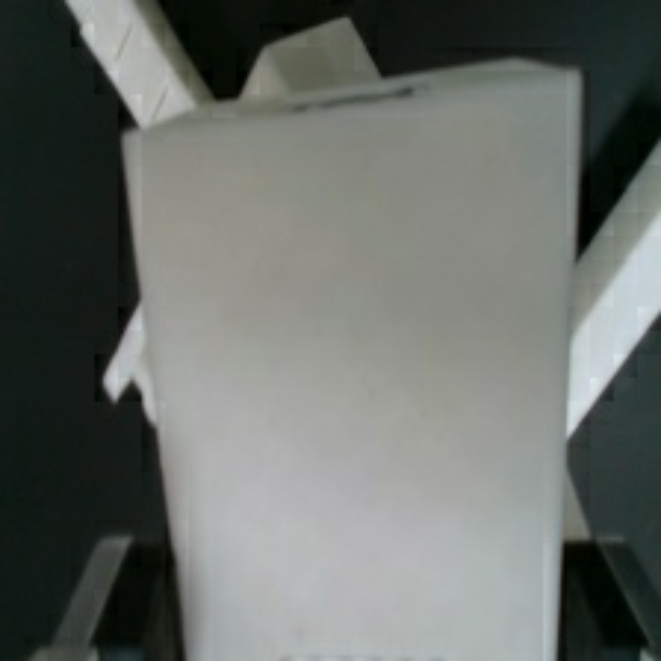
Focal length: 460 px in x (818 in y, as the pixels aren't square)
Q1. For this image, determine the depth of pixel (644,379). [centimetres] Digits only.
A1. 23.8

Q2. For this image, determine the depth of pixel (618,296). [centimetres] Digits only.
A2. 20.2

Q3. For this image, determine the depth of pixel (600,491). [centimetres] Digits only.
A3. 25.0

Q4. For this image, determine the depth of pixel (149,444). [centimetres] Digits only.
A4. 26.0

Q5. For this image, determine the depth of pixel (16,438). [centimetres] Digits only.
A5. 26.4

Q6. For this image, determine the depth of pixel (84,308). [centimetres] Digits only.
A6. 24.7

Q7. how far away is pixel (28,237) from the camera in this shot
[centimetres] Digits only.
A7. 24.2

